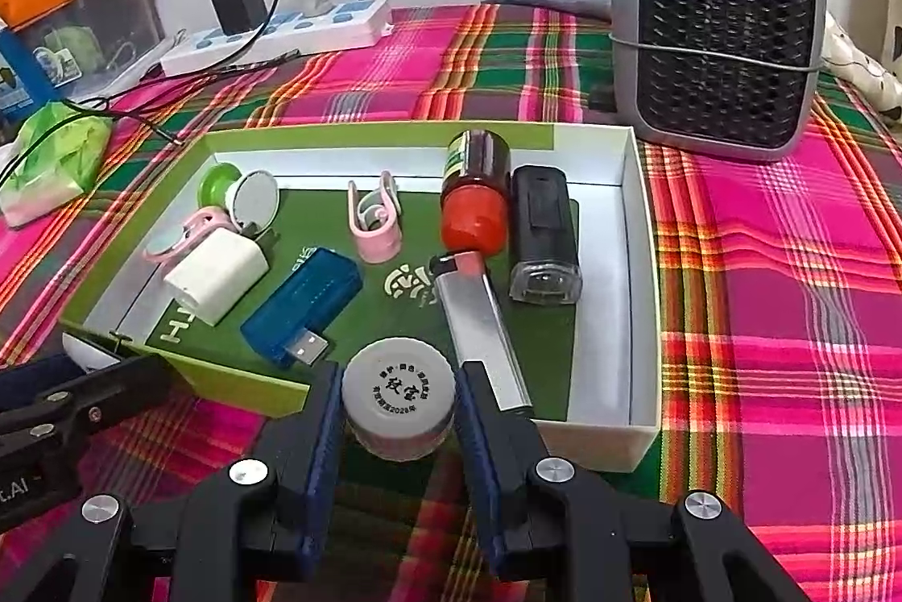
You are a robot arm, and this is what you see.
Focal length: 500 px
The depth of the red cap is 20 cm.
Looking at the black grille and the white round lid at pixel (399, 386), the camera sits closer to the white round lid.
Measured across, the red cap comes to 3 cm.
Going straight from the black grille at pixel (700, 0) to the red cap at pixel (476, 211) covers 15 cm.
